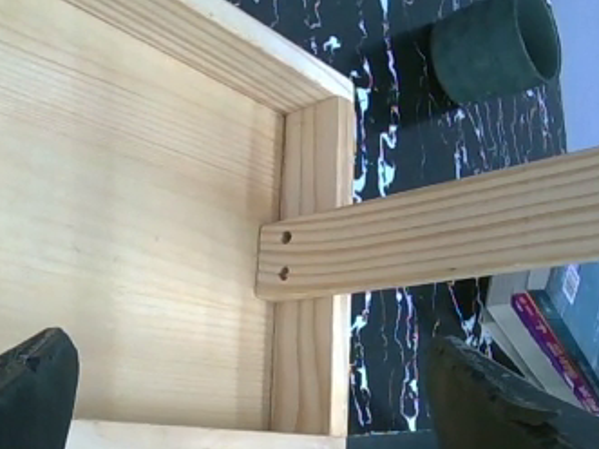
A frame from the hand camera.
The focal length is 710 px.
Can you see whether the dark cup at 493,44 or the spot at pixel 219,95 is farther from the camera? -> the dark cup at 493,44
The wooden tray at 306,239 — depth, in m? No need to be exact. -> 0.41 m
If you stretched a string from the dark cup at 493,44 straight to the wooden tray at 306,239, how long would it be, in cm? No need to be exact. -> 31 cm
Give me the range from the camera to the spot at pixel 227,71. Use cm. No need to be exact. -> 42 cm
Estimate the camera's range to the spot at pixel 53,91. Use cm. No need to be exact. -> 34 cm
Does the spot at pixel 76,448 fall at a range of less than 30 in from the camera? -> yes
